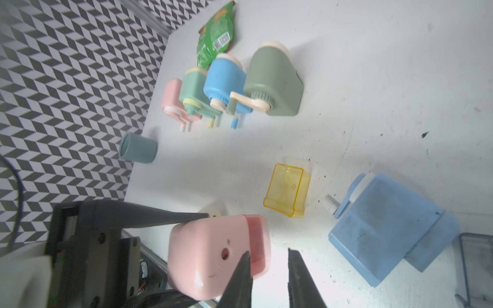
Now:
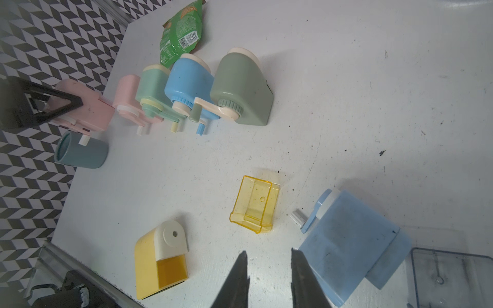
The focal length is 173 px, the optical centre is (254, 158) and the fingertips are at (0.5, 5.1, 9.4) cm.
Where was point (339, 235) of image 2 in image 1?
[375, 216]
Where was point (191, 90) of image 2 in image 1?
[226, 87]
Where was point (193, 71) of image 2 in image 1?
[227, 69]
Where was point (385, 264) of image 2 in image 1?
[427, 245]
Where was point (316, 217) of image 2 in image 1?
[349, 201]
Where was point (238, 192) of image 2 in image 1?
[270, 180]
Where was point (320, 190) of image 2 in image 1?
[353, 176]
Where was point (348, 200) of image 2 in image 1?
[384, 182]
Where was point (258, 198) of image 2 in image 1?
[289, 185]
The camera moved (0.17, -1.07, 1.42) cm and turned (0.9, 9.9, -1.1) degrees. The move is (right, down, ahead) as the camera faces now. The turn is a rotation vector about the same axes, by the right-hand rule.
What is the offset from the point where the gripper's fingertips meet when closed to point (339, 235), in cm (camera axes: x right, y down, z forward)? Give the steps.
Match in image 1: (375, 216)
Lens distortion: small, but non-square pixels can throw off triangulation
Depth by eye ≈ 14.5 cm
Right of the camera ≈ 7.1 cm
Down from the camera ≈ 6.0 cm
From the fingertips = (right, down, depth) - fingertips = (7.1, 6.0, 14.5) - (0.5, 5.1, 9.4) = (6.6, 0.9, 5.1) cm
Between the fingers? no
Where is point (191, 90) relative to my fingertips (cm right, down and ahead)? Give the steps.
Match in image 1: (226, 87)
Lens distortion: small
Without the rotation = (226, 87) rotated by (-0.9, -9.9, 1.1) degrees = (196, 86)
Shift in x = 196 - 191 = 5 px, too small to triangulate
Depth by eye ≈ 25.8 cm
Right of the camera ≈ -9.5 cm
Down from the camera ≈ -9.5 cm
From the fingertips = (right, down, depth) - fingertips = (-9.5, -9.5, 25.8) - (0.5, 5.1, 9.4) = (-10.0, -14.6, 16.4) cm
Between the fingers? no
